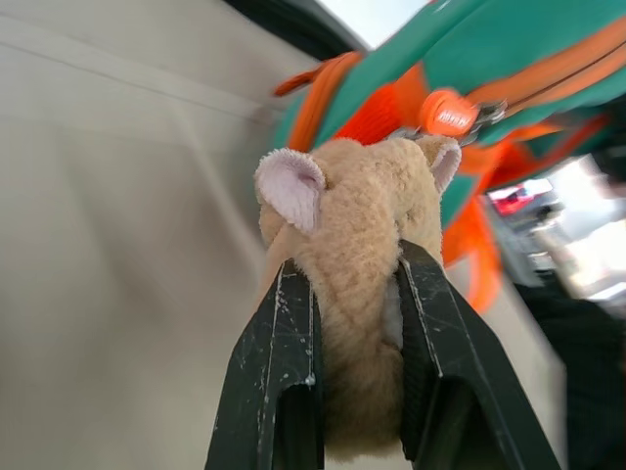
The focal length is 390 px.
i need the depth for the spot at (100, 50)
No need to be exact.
Depth: 207 mm.

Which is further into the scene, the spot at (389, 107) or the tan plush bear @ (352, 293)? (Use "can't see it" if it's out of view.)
The spot at (389, 107) is deeper.

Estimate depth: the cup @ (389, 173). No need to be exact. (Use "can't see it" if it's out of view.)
can't see it

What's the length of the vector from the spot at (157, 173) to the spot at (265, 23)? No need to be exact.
Around 277 mm, point to point.

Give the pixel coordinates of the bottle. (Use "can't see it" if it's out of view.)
can't see it

